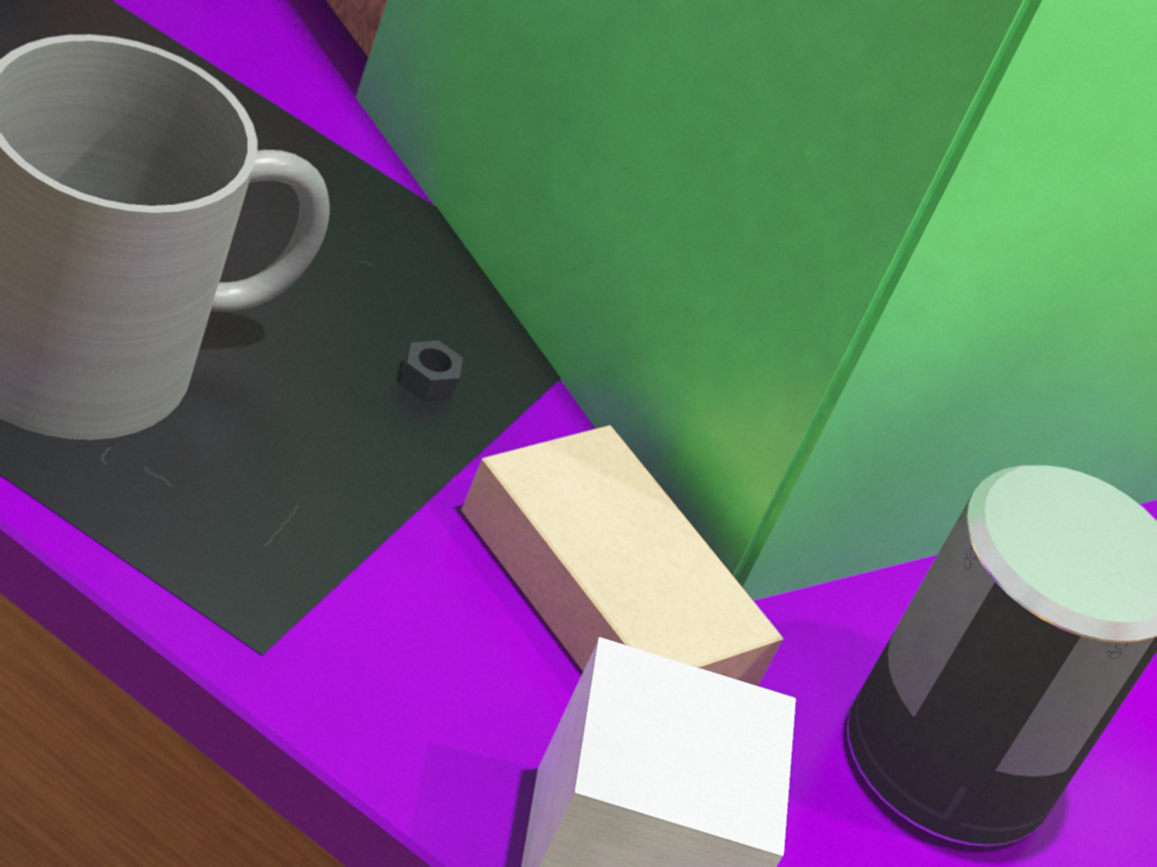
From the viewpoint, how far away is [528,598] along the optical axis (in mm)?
926

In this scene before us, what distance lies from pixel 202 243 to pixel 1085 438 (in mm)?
333

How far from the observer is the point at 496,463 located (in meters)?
0.930

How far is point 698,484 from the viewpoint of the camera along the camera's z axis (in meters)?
0.956

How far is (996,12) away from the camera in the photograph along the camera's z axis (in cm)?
80.1

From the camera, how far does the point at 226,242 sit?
35.20 inches

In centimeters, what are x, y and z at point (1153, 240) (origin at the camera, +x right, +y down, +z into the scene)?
(19.1, -6.4, 92.4)

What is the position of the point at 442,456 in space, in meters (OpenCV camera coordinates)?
(-0.047, 0.008, 0.964)

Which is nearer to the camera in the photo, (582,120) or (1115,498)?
(1115,498)

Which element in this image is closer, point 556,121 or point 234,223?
point 234,223

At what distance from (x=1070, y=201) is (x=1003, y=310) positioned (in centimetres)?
4.6

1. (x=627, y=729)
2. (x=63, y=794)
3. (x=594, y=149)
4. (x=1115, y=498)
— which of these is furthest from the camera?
(x=63, y=794)

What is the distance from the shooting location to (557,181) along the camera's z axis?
99.6 cm

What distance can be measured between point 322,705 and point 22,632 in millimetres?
822

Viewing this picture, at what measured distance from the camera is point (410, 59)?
1063 millimetres

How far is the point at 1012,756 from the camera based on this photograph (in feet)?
2.867

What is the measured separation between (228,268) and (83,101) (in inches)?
3.95
